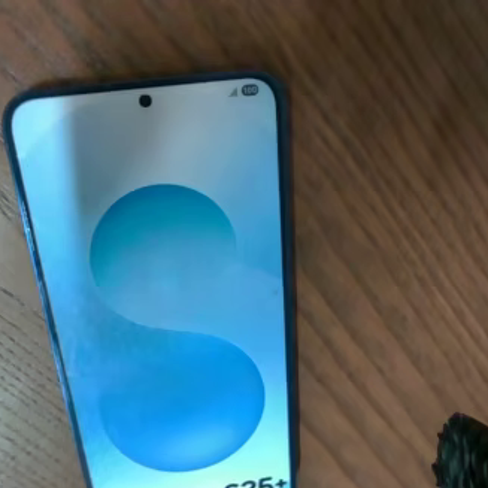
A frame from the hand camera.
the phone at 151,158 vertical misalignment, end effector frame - 4.0 centimeters up
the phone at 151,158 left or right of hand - left
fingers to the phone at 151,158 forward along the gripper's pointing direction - 6.5 centimeters
